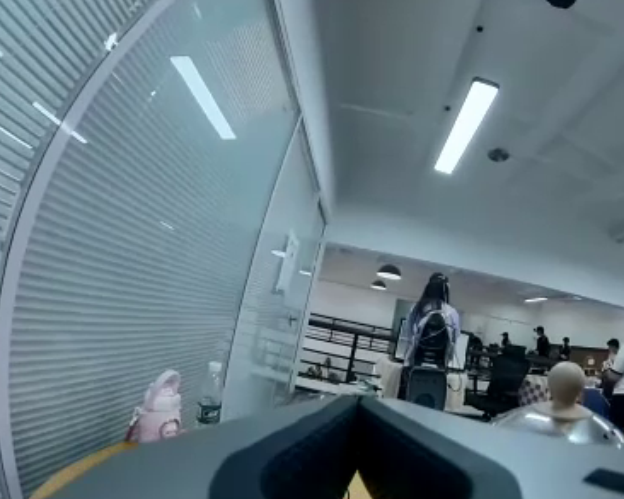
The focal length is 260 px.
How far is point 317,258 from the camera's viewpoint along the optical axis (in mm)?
3451

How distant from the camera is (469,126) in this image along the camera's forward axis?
1790mm

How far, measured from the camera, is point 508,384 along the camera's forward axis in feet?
7.274

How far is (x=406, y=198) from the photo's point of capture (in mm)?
3724

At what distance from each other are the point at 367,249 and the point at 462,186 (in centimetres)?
191.4

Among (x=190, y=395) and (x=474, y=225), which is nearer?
(x=190, y=395)

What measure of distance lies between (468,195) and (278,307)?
3423 mm

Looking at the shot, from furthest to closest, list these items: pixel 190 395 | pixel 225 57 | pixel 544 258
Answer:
pixel 544 258, pixel 190 395, pixel 225 57

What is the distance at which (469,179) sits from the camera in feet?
11.523

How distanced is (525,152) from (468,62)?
1573 millimetres

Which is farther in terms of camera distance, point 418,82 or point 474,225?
point 474,225

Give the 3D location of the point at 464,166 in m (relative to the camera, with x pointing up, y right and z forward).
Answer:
(1.287, 2.186, 3.296)

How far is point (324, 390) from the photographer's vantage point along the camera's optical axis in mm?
3196

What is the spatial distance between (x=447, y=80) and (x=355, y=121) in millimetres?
1239

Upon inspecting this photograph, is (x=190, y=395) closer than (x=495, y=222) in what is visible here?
Yes

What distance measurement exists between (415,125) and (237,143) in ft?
8.721

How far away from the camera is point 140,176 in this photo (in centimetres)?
64.1

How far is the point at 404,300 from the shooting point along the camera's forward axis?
4.606 metres

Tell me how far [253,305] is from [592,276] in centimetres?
550.1

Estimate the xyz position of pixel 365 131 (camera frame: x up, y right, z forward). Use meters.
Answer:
(1.592, 0.677, 3.268)

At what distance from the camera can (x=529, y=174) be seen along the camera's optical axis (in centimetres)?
290.9

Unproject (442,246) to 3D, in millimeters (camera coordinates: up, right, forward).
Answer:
(79, 1915, 3480)

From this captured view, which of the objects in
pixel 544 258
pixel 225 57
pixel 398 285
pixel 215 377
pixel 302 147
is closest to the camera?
pixel 215 377
